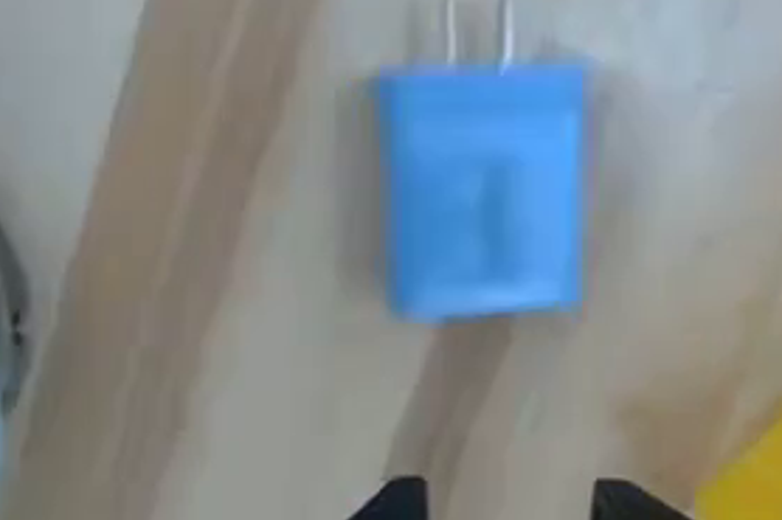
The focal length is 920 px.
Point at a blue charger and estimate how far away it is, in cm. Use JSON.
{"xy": [485, 122], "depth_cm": 19.7}
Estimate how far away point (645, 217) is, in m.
0.24
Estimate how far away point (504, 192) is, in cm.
20.2
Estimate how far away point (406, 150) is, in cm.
19.6
